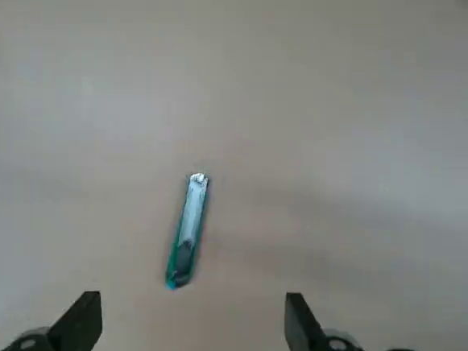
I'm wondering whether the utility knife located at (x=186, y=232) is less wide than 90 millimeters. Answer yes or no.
yes
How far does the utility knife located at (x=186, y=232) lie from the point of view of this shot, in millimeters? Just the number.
438
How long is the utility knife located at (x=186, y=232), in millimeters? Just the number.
173
